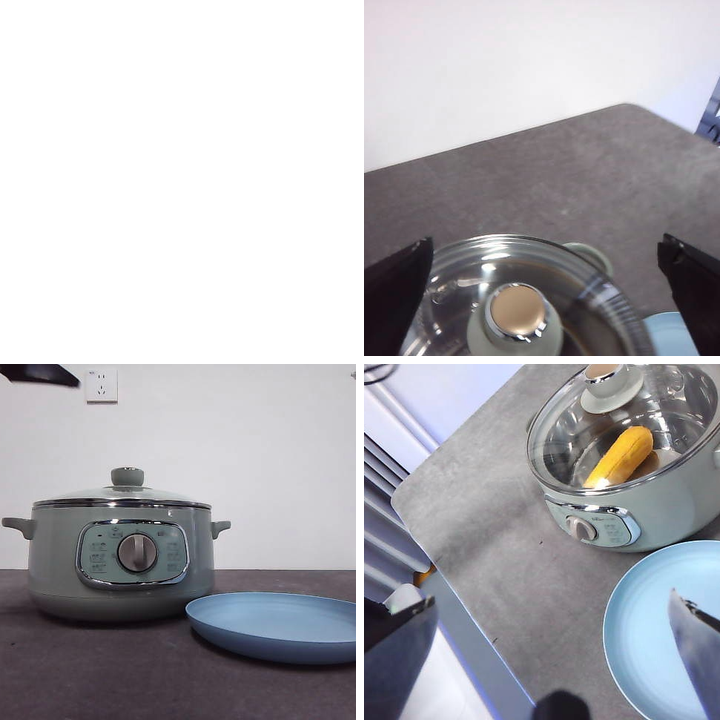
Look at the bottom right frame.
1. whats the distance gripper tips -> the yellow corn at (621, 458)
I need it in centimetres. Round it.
33 centimetres.
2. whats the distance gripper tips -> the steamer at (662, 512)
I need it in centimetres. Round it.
25 centimetres.
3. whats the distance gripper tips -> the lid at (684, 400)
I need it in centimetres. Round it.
40 centimetres.
